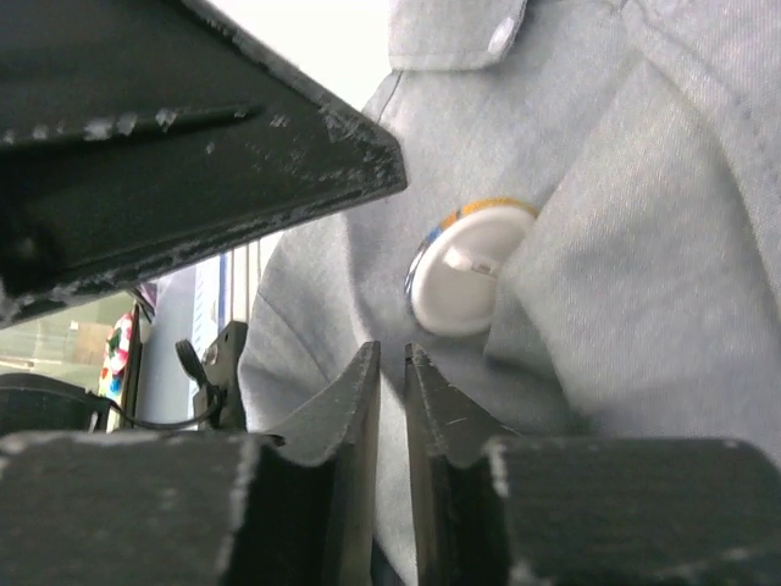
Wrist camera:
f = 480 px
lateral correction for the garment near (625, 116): right
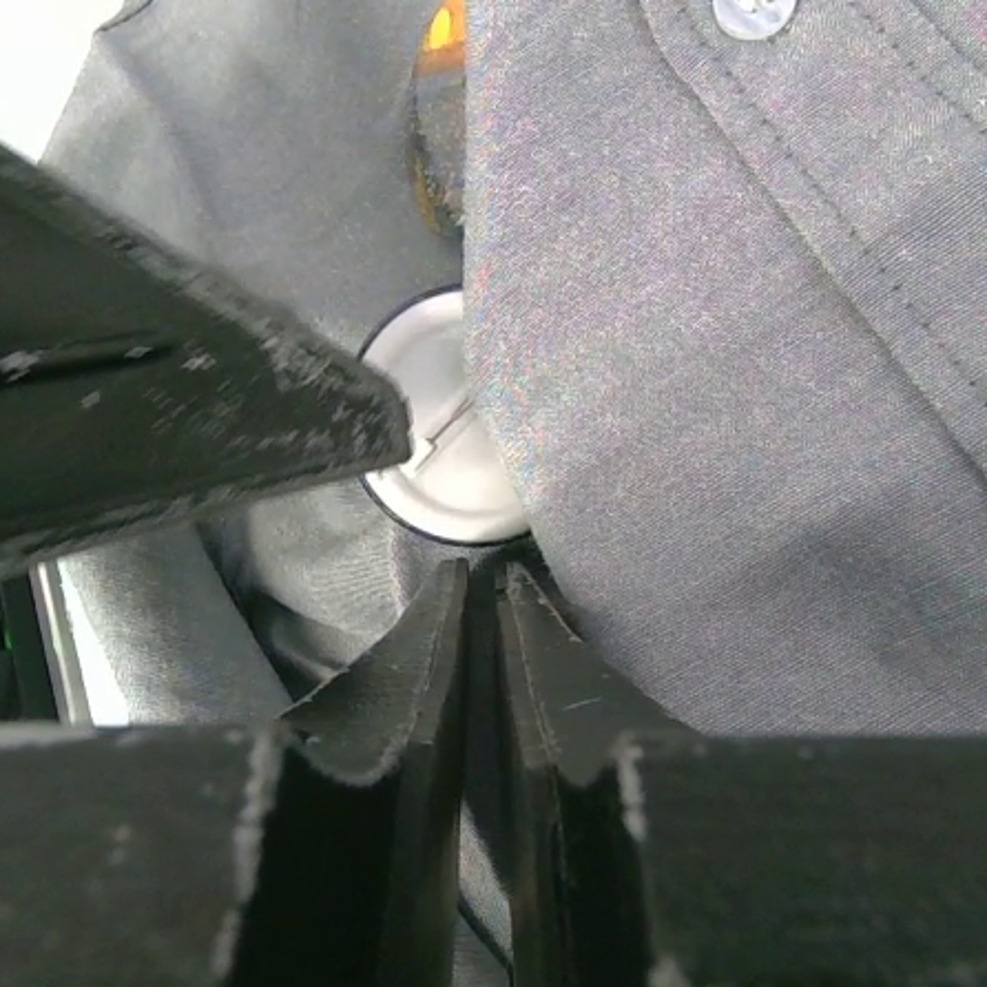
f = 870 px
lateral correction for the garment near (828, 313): right
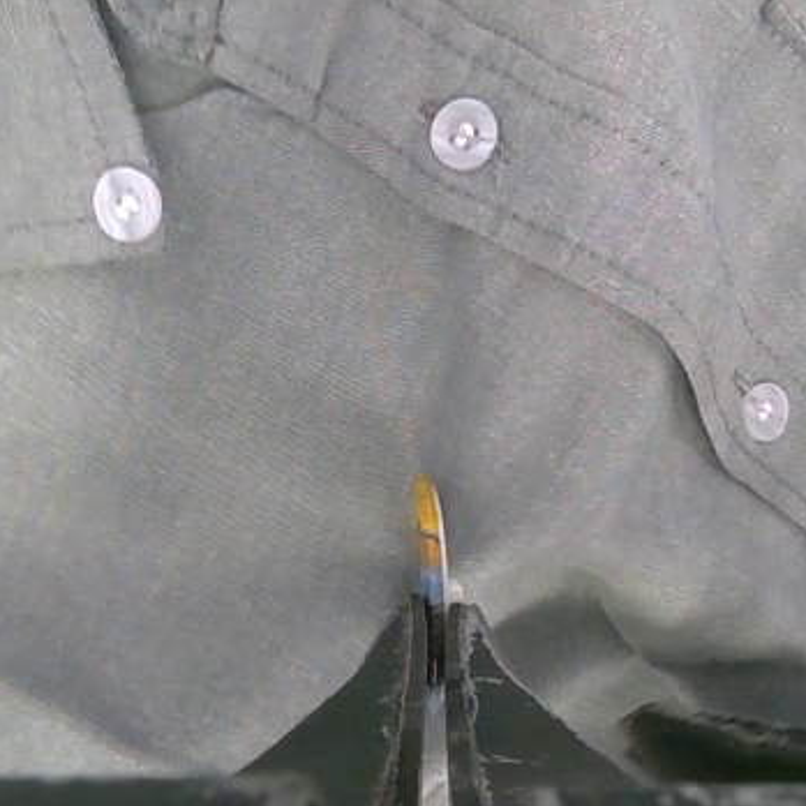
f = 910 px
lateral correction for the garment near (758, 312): right
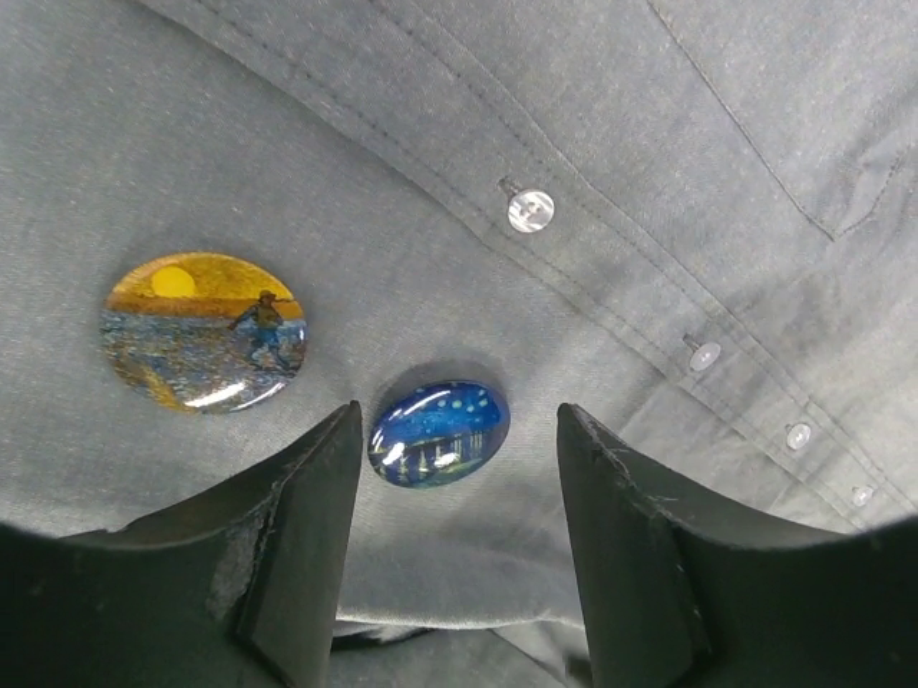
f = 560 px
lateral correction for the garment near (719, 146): right
